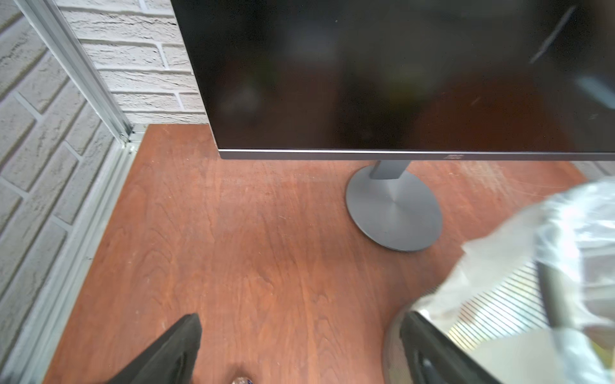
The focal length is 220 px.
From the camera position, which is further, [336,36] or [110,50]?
[110,50]

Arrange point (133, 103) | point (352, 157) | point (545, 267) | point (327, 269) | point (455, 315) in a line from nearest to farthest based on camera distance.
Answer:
point (545, 267) < point (455, 315) < point (352, 157) < point (327, 269) < point (133, 103)

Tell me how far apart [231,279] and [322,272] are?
14.5cm

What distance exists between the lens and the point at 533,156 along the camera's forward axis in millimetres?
292

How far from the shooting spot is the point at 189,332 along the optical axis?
8.4cm

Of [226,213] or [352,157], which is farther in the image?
[226,213]

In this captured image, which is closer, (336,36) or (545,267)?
(545,267)

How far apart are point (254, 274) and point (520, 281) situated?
1.012 ft

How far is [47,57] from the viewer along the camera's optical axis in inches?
13.63

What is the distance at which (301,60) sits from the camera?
168mm

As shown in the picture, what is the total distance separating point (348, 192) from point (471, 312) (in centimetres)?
30.5

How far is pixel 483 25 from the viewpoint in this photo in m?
0.164

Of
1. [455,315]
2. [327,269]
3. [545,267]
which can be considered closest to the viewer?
[545,267]

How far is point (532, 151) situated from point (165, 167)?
609mm

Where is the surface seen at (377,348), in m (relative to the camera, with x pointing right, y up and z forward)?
(0.106, -0.206, 0.308)

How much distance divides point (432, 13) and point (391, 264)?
0.327 meters

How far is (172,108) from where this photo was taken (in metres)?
0.497

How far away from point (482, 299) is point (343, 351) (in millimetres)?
225

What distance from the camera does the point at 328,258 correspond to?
1.210ft

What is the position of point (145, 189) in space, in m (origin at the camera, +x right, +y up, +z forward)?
(-0.302, 0.010, 0.413)

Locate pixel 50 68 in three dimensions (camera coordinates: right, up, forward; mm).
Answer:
(-414, 195, 353)

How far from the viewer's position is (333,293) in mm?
340

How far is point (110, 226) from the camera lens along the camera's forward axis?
0.370m
